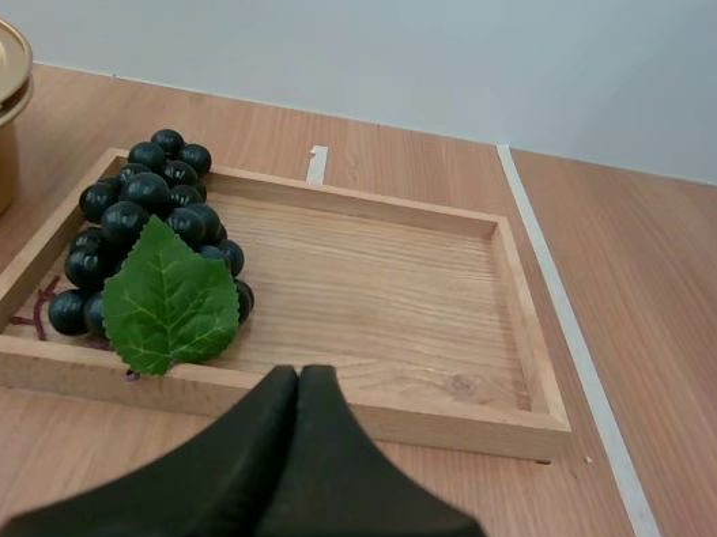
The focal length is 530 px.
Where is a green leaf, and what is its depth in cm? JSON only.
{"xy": [169, 306], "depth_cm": 21.3}
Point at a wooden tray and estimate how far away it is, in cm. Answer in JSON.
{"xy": [372, 275], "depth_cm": 30.8}
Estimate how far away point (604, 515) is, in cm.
22.8
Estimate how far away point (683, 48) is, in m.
0.432
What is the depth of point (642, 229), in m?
0.422
